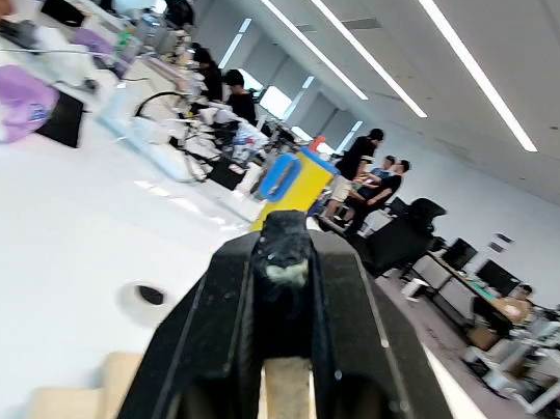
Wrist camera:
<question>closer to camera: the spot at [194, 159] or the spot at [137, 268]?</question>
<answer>the spot at [137, 268]</answer>
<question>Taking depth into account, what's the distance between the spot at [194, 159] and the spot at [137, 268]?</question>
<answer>51.6 centimeters</answer>
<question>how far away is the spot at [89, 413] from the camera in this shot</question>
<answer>17.5 centimeters</answer>
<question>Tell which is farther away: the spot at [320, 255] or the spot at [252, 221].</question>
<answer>the spot at [252, 221]</answer>
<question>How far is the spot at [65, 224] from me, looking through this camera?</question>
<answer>32.9 centimeters</answer>
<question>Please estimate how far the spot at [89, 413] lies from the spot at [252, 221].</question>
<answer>54.0 centimeters</answer>
